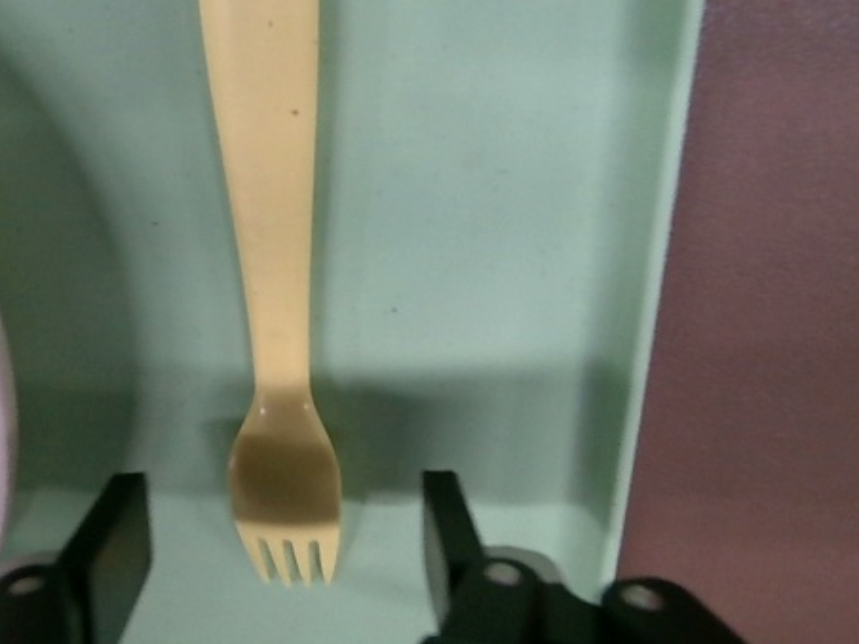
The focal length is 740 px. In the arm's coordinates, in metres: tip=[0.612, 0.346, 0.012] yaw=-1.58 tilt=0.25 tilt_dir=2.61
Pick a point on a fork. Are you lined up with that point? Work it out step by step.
Fork: at (267, 234)
Where the gripper would land: (285, 504)
Gap right in the image ≈ -0.002 m
Gap up in the image ≈ 0.063 m
Image right, in the arm's axes = (cos(yaw), sin(yaw)) = (cos(-1.58), sin(-1.58)) = (-0.009, -1.000)
Image up, in the arm's axes = (-sin(yaw), cos(yaw)) = (1.000, -0.009)
Move = gap right * image right + gap up * image up = -0.002 * (-0.009, -1.000) + 0.063 * (1.000, -0.009) = (0.063, 0.001) m
New position = tip + move = (0.612, 0.346) + (0.063, 0.001) = (0.675, 0.347) m
Distance to move = sqrt(0.063^2 + 0.001^2) = 0.063 m
Lined up (within 0.02 m)? 0.063 >= 0.02, so no
